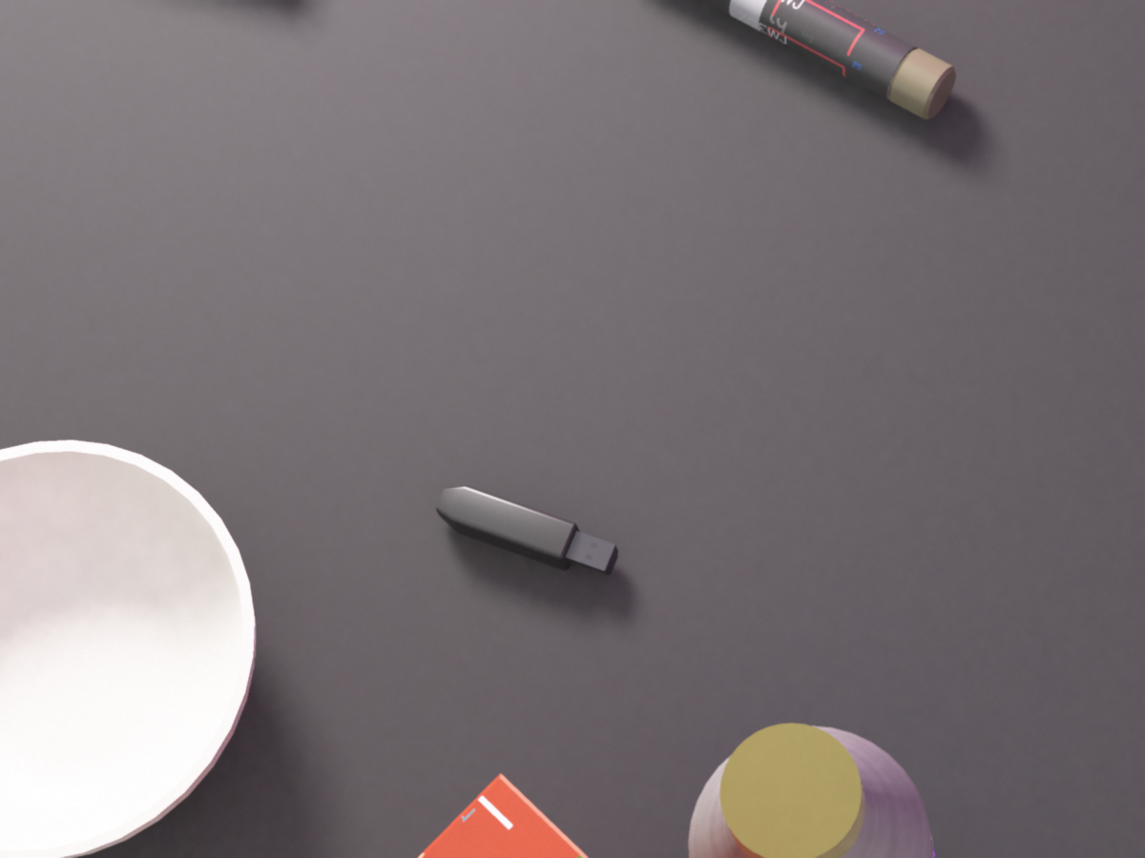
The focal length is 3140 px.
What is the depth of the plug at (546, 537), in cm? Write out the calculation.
True span ≈ 5.2 cm
Edge pixels: (439, 500), (615, 562)
Span in pixels = √((615 − 439)² + (562 − 500)²) = 187 px
Depth = focal length × true span ÷ span in pixels = 3140 × 5.2 ÷ 187 = 87.3 cm
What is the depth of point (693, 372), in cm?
87.5
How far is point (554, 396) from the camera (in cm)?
87.9
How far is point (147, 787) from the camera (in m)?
0.846
